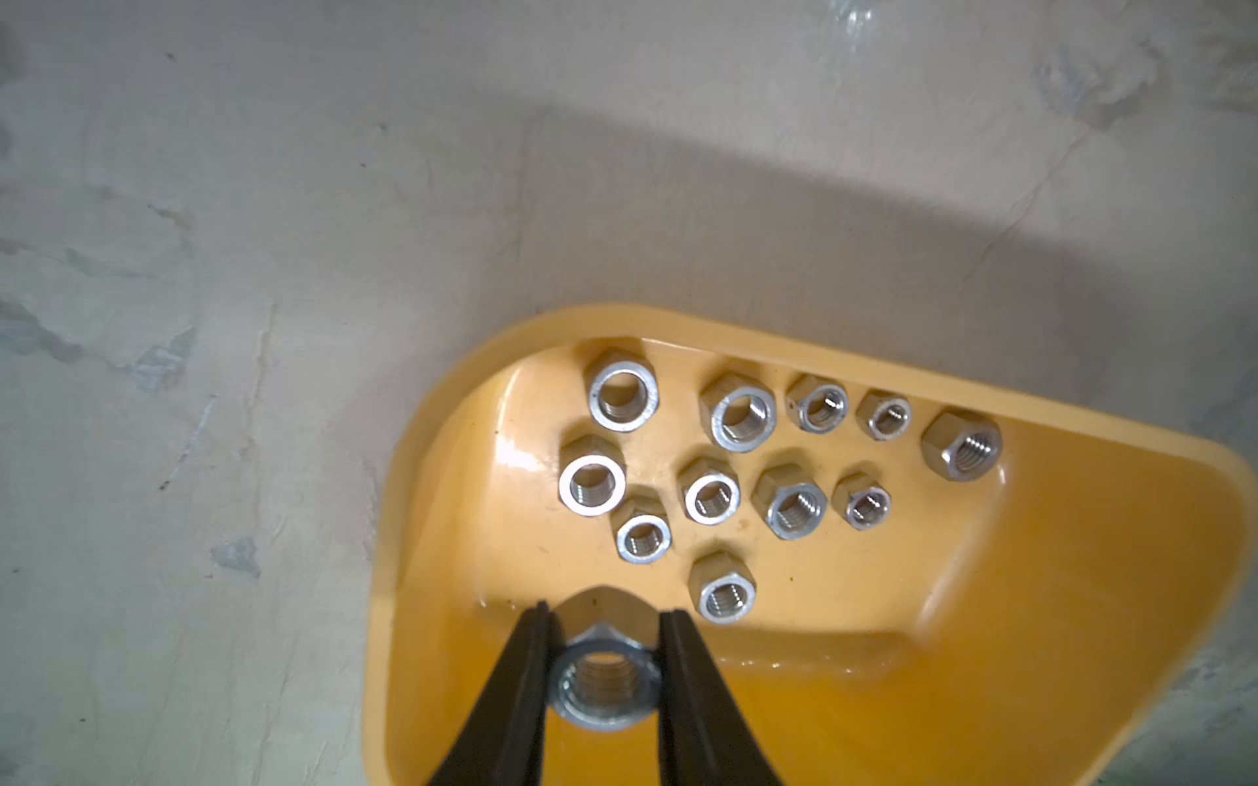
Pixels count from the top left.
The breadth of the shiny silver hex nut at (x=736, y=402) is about 0.03 m.
